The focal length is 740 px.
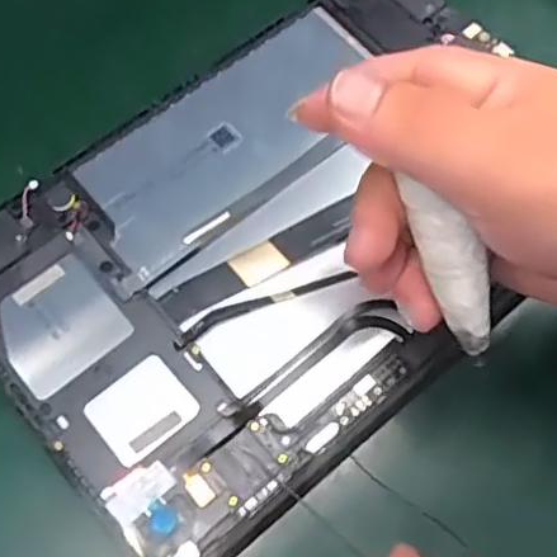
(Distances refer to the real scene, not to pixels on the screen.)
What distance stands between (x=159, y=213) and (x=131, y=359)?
5.8cm

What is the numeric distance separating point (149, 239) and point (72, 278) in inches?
1.24

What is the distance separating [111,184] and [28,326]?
63 mm

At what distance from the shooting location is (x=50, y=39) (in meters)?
0.536

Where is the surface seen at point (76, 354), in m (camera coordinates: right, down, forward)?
(-0.072, 0.027, 0.266)

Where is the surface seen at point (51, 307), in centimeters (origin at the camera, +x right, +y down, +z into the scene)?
(-8.3, 1.1, 27.2)

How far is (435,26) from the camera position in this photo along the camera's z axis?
1.046ft

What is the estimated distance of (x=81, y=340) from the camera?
0.268 metres

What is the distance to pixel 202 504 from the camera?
244 millimetres

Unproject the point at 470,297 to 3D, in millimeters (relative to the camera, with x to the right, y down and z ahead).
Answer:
(57, 6, 217)

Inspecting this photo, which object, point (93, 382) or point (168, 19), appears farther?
point (168, 19)

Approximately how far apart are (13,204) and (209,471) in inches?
5.02

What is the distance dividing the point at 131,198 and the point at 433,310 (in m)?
0.128

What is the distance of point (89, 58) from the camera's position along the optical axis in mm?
534

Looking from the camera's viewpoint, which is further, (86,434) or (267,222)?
(267,222)

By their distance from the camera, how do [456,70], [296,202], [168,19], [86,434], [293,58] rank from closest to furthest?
[456,70] → [86,434] → [296,202] → [293,58] → [168,19]

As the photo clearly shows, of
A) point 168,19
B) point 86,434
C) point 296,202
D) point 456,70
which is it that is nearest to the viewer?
point 456,70

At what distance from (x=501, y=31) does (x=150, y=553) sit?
11.90 inches

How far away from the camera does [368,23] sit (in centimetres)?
31.9

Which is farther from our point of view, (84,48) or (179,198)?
(84,48)

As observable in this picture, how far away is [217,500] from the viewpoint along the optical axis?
245 mm

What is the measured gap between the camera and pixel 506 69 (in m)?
0.204

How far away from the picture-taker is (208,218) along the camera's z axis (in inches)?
11.19
